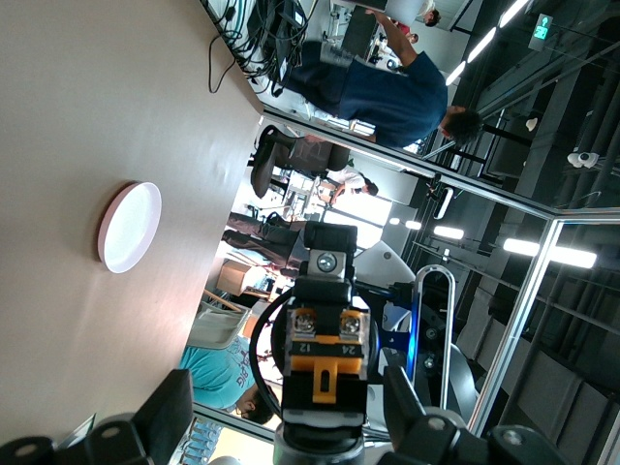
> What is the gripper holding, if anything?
Nothing.
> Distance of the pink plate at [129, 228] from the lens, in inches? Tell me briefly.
Close to 27.9in.
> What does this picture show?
A sideways view from a robot's wrist of a pale tabletop with a round, pale pink dish on it, beside a busy indoor workspace with several people, robot equipment and a dark ceiling with bright lights.
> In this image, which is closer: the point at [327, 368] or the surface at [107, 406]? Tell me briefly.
I'd say the point at [327, 368].
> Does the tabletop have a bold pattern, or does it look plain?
It looks plain.
